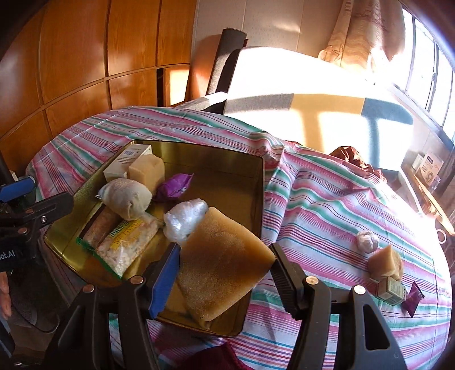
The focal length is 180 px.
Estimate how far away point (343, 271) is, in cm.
21.4
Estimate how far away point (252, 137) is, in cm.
47.0
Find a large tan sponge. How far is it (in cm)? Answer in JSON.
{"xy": [222, 262], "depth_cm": 10.7}
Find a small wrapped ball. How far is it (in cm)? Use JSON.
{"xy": [367, 240], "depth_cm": 21.9}
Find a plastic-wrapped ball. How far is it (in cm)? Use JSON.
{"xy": [185, 219], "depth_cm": 21.8}
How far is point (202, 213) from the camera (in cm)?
24.0
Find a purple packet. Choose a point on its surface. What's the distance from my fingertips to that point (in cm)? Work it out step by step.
Where the fingertips would meet: at (224, 247), depth ≈ 12.9 cm
Purple packet: at (173, 186), depth ≈ 25.1 cm
Ahead = object depth − fingertip depth = 25.1 − 12.9 = 12.2 cm
Right of the fingertips ≈ -7.4 cm
Down from the fingertips ≈ -5.4 cm
Straight-line distance = √(ahead² + right² + down²) = √(12.2² + (-7.4)² + (-5.4)²) = 15.3 cm
